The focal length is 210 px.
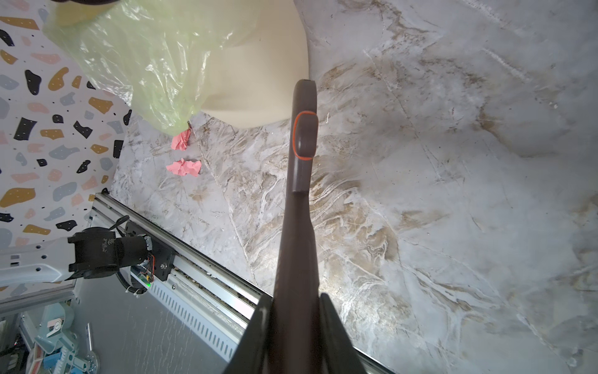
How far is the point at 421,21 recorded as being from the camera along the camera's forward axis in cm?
31.8

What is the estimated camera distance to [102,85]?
0.200m

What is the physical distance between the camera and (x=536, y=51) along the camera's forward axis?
0.847 ft

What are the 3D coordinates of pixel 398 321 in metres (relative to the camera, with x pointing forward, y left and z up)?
(0.285, -0.142, -0.174)

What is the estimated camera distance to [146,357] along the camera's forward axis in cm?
47.9

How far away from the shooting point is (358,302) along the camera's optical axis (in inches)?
12.18

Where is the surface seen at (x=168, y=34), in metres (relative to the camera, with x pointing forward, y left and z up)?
(0.174, 0.104, 0.117)

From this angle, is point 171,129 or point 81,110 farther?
point 81,110

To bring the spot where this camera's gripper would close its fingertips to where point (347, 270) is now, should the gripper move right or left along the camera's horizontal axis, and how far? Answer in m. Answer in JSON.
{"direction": "right", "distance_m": 0.083}

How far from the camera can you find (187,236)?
47.4cm

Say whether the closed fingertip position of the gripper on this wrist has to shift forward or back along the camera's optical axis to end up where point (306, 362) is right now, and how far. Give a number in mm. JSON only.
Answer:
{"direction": "back", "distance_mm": 27}

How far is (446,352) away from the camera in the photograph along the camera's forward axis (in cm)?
26.1

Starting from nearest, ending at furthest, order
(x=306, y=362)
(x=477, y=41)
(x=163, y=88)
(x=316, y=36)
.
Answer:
(x=306, y=362)
(x=163, y=88)
(x=477, y=41)
(x=316, y=36)

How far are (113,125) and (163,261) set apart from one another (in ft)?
1.542

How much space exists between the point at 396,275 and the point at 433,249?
5.9 centimetres

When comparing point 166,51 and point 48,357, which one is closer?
point 166,51

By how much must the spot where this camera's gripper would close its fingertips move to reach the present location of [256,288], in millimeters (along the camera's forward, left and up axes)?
(294, 68, -129)

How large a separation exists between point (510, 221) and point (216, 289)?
0.474 metres

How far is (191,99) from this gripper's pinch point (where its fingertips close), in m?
0.208

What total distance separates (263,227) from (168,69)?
271mm

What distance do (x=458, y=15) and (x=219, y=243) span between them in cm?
53.1

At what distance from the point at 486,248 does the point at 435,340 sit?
126 millimetres

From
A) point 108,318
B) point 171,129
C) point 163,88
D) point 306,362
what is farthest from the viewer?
point 108,318

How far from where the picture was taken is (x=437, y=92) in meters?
0.298

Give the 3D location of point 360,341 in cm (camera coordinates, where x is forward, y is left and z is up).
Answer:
(30.2, -9.6, -21.1)

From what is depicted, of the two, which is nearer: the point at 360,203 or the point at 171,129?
the point at 171,129

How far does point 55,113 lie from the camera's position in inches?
21.73
